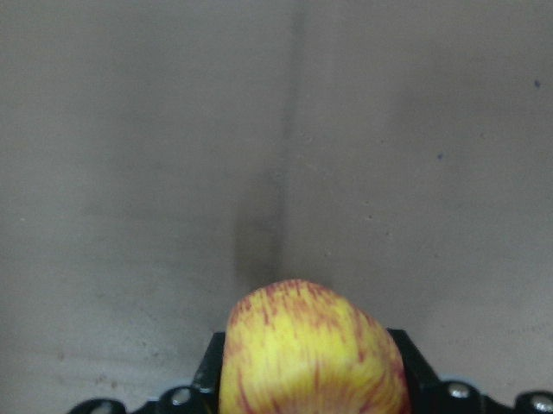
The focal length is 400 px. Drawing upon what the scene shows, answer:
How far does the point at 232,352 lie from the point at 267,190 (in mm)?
69

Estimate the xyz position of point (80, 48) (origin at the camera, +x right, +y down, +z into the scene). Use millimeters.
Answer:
(-79, -65, 161)

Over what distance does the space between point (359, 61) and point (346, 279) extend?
0.09 metres

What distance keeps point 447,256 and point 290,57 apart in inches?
4.08

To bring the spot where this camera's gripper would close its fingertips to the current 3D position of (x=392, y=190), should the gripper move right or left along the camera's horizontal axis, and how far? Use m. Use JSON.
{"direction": "right", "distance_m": 0.035}

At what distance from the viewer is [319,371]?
105 millimetres

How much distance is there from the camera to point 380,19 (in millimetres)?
159

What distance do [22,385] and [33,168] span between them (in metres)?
0.09

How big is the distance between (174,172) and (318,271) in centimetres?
7.2

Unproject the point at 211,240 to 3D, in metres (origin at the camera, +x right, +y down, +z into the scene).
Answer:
(-0.027, 0.013, 0.166)

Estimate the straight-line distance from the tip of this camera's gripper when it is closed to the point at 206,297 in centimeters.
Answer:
4.8

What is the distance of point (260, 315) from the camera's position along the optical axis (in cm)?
12.1

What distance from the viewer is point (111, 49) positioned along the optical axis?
16.1 cm

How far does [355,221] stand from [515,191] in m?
0.07

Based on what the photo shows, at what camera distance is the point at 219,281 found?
0.550ft

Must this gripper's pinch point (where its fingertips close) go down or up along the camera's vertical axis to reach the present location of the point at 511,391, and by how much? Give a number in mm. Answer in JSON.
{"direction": "down", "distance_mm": 21}

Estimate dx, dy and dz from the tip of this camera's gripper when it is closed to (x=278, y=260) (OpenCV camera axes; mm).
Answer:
(-12, -36, 6)

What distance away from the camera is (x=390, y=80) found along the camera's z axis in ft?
0.53

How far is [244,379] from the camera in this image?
0.11 m

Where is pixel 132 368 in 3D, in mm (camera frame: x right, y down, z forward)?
(-62, 68, 171)

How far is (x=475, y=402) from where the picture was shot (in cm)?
10.4

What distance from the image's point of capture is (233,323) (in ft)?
0.42
